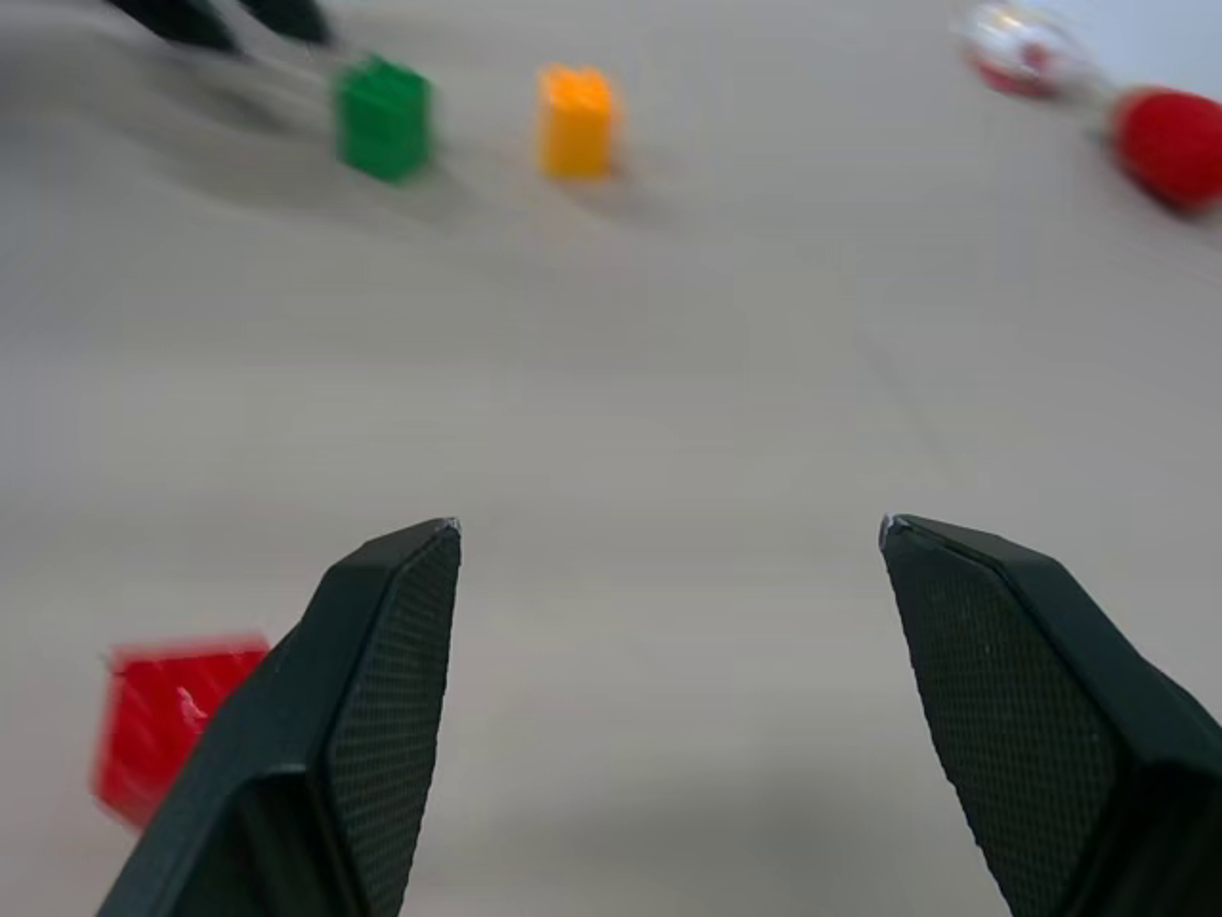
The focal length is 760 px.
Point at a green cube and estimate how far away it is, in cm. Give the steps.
Pixel: (384, 100)
Edge pixels: (382, 60), (382, 178)
Apparent size = 178 − 60 = 118 px
Actual size ≈ 4.8 cm
Distance from the camera = focal length × actual size / apparent size = 760 × 4.8 / 118 = 30.9 cm
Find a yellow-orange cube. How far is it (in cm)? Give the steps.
Pixel: (579, 96)
Edge pixels: (580, 69), (580, 176)
Apparent size = 176 − 69 = 107 px
Actual size ≈ 4.7 cm
Distance from the camera = focal length × actual size / apparent size = 760 × 4.7 / 107 = 33.4 cm
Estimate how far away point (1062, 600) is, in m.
0.071
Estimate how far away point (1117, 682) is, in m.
0.062
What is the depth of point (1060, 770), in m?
0.064
